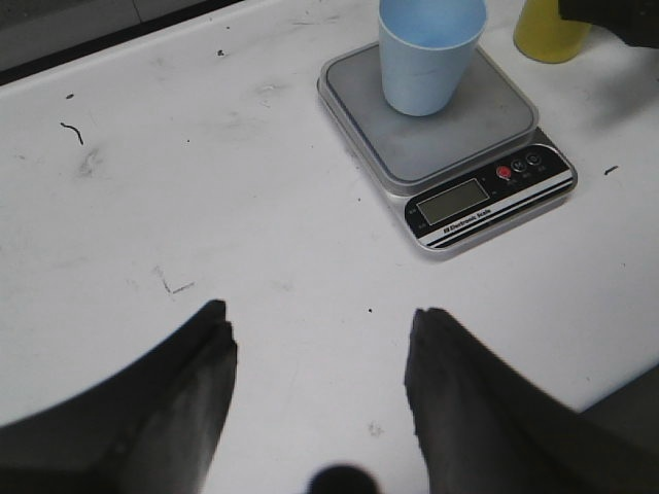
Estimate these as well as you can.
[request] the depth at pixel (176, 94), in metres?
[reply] 0.480m.
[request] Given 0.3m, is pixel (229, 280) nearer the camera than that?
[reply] No.
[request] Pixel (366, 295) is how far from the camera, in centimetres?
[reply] 38.0cm.
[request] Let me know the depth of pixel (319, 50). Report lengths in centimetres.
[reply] 50.3cm.
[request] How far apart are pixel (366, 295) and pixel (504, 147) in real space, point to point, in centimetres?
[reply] 16.3cm.
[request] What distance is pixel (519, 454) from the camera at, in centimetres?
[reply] 7.1cm.
